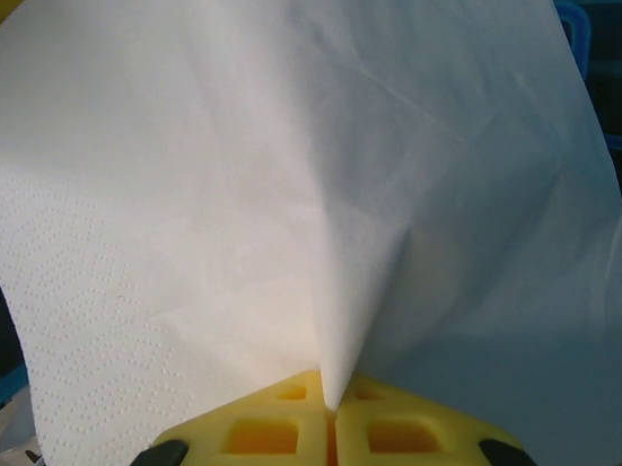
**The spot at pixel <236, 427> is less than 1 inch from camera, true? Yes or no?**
no

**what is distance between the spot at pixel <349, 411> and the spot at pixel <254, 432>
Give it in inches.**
about 0.6 inches

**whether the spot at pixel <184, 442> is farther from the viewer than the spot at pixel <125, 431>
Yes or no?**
no

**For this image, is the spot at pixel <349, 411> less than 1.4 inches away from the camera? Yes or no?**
no

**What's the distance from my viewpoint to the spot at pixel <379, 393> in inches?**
about 3.1 inches

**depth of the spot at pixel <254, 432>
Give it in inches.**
about 2.8 inches

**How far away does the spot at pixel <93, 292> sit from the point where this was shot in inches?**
about 4.7 inches

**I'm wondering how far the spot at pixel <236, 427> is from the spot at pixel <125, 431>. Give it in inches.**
about 1.9 inches

